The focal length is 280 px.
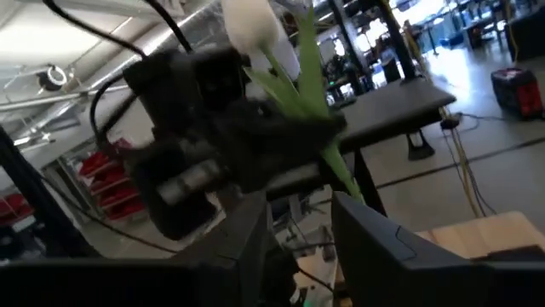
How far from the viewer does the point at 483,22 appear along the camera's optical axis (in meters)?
4.015

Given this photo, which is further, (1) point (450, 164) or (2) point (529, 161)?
(1) point (450, 164)

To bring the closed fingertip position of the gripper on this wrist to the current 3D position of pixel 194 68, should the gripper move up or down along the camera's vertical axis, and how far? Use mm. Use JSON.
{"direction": "up", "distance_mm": 83}

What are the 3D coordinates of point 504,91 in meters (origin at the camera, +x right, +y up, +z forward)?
(2.089, 0.576, 2.491)

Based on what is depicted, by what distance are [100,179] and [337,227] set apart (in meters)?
5.752

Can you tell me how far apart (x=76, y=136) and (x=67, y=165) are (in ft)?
1.804

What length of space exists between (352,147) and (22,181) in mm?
771

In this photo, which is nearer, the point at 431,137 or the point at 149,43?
the point at 431,137

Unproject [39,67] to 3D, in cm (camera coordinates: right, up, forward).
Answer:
(-375.9, 138.7, 435.7)

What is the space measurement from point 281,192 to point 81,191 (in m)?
5.245

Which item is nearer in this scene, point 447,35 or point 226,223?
point 226,223

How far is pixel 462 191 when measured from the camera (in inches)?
74.78

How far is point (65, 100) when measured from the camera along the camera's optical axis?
4.713 metres

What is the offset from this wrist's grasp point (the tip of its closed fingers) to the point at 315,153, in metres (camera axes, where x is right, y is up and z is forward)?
(0.014, 0.020, 0.057)

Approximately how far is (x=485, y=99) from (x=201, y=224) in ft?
12.254

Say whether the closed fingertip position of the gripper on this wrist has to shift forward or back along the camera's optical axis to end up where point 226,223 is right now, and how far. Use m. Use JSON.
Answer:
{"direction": "back", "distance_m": 0.033}

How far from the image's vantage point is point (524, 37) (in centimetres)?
336.0

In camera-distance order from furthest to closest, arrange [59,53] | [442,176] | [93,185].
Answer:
[93,185] → [59,53] → [442,176]

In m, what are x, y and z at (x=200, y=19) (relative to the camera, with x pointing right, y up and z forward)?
(-1.232, 2.233, 4.526)

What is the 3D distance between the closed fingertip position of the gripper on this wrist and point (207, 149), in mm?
104

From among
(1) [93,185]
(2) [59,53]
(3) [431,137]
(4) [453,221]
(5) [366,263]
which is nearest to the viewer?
(5) [366,263]

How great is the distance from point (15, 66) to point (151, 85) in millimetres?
5397

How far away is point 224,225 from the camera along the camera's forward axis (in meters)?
0.075

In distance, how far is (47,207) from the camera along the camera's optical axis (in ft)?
1.685

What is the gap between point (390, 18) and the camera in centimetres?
105.2

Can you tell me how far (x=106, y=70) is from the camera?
15.688ft

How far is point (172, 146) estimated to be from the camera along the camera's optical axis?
0.583ft
